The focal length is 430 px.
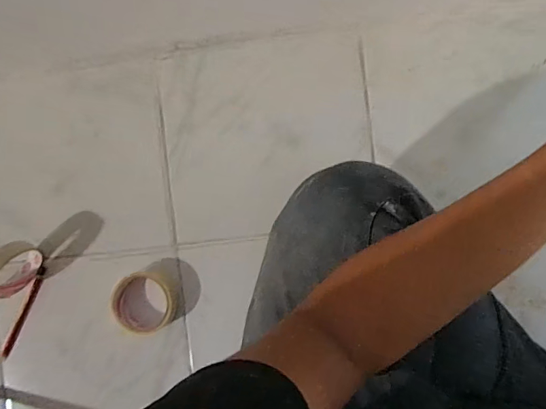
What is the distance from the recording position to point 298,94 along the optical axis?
2.017 ft

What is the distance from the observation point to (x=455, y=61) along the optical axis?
22.63 inches

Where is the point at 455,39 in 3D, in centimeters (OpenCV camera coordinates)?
(25.2, -22.9, 57.0)

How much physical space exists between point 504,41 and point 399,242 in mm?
393

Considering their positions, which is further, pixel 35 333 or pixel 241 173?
pixel 35 333

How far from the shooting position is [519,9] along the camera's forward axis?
1.774 feet

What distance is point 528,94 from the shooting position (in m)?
0.556

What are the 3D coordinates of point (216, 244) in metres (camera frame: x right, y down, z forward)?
(-0.080, 0.059, 0.649)

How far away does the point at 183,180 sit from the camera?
0.656 m

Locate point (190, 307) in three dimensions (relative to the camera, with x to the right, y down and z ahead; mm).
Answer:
(-117, 151, 655)

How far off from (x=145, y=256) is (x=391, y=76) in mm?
445

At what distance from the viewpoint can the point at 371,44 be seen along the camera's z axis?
23.16 inches

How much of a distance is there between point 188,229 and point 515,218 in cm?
46.7

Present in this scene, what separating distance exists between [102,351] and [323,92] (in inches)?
19.60

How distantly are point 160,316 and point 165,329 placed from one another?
0.022 meters

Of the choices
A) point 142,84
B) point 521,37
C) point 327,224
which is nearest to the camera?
point 327,224

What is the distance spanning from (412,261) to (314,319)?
0.310ft

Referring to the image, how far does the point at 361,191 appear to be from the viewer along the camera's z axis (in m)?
0.409

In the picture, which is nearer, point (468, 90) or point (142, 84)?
point (468, 90)

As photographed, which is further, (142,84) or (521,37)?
(142,84)

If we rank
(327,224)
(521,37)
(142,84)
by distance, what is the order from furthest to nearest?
(142,84) > (521,37) > (327,224)

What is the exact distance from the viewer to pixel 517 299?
55.2 centimetres

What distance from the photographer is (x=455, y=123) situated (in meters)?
0.584
